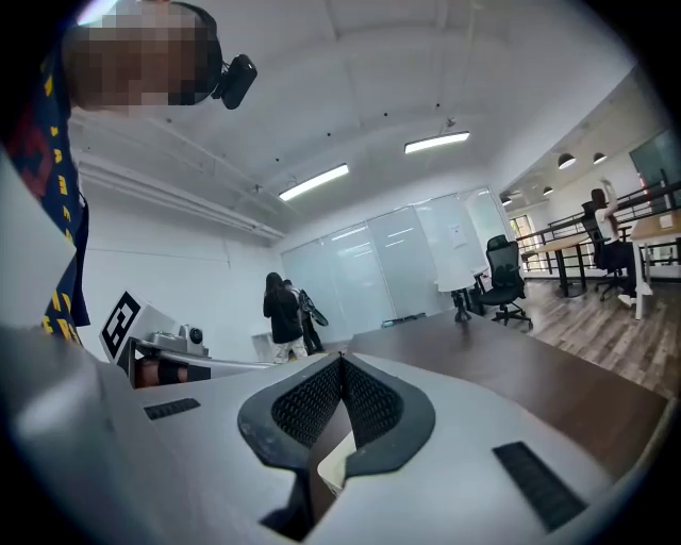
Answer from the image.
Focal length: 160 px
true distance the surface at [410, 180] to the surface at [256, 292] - 13 ft
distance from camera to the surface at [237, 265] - 9 ft
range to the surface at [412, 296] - 10 ft
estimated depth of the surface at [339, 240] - 11 ft
